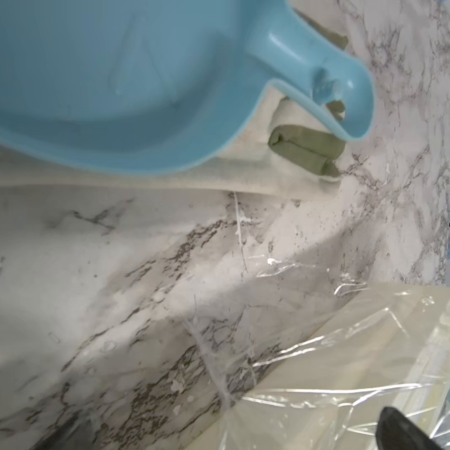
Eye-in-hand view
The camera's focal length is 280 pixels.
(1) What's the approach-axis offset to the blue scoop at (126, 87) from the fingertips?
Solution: Approximately 59 mm.
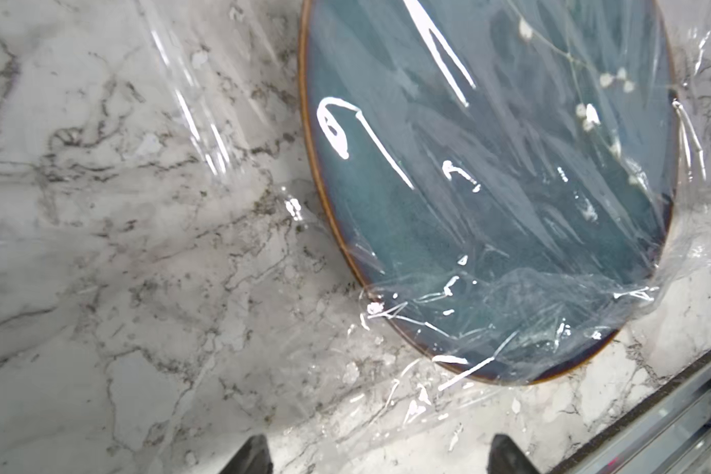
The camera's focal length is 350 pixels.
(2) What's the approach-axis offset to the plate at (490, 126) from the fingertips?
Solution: Approximately 99 mm.
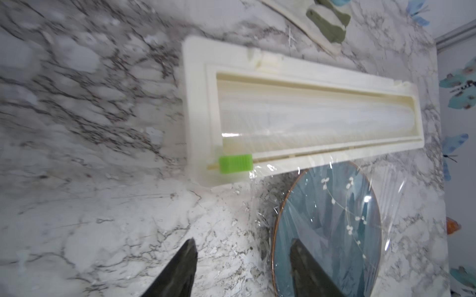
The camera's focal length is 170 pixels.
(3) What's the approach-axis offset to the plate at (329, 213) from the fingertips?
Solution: Approximately 115 mm.
